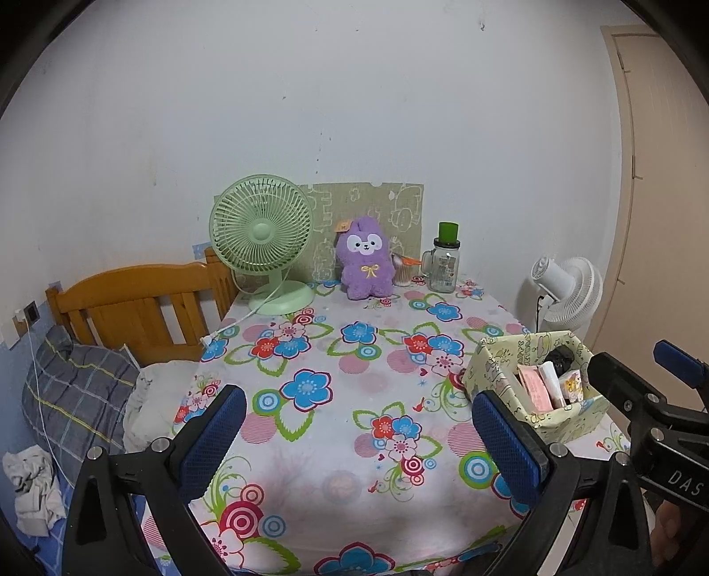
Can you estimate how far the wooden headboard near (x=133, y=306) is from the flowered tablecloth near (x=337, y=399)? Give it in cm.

That's roughly 79.5 centimetres.

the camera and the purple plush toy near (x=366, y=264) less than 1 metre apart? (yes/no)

Yes.

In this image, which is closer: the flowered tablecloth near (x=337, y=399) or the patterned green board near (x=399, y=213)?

The flowered tablecloth is the nearer one.

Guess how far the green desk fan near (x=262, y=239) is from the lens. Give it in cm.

Around 50.3 centimetres.

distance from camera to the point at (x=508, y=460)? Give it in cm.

7.4 centimetres, roughly.

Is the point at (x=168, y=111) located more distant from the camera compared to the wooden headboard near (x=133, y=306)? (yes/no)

No.

